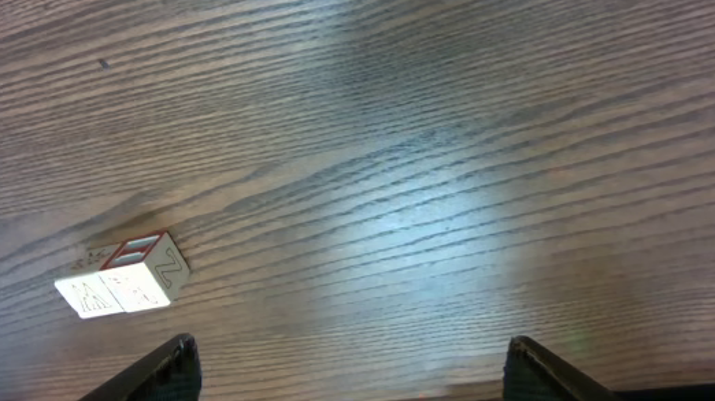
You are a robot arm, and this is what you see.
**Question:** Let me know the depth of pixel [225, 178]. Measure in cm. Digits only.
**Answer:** 23.2

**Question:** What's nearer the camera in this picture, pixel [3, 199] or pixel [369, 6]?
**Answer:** pixel [369, 6]

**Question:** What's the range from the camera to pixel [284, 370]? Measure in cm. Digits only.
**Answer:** 30.7

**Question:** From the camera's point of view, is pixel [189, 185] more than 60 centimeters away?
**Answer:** no

